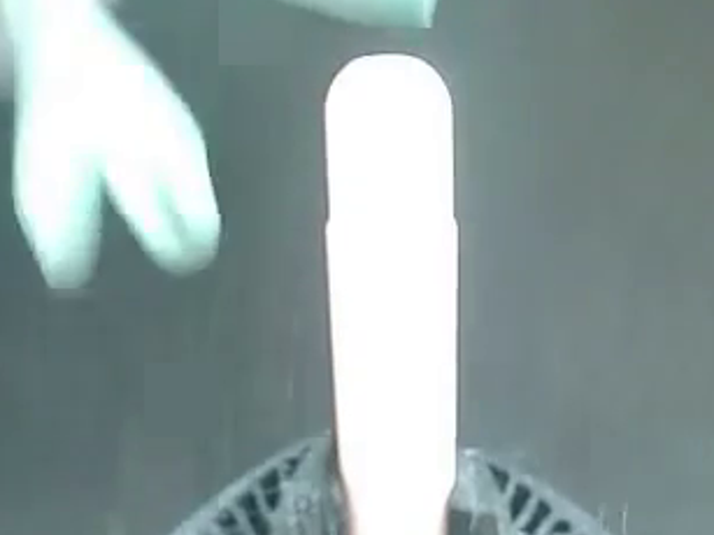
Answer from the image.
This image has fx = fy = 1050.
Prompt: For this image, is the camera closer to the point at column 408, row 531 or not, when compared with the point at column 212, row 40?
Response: Yes

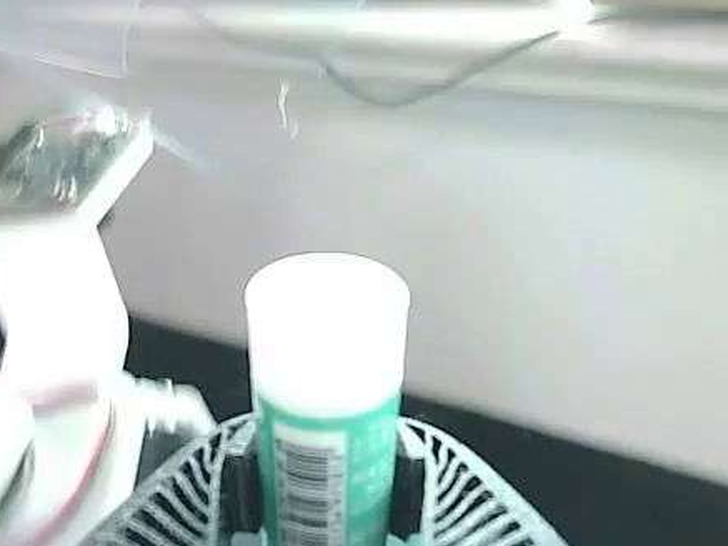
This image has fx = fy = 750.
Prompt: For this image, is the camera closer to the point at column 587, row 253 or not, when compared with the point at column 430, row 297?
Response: Yes

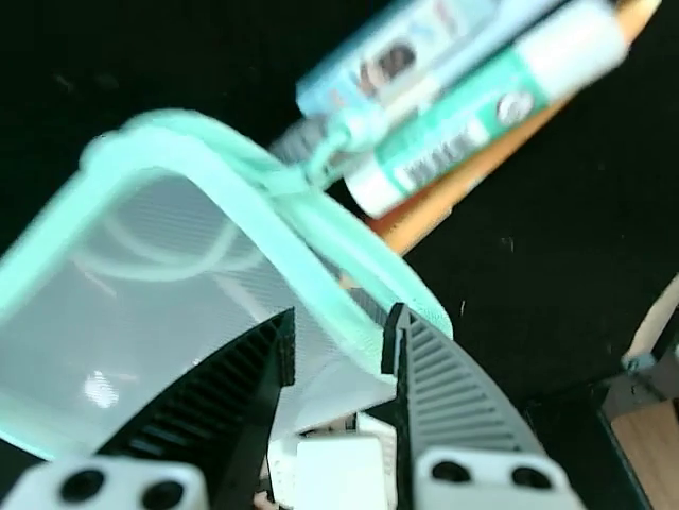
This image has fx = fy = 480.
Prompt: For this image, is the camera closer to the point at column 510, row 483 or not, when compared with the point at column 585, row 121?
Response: Yes

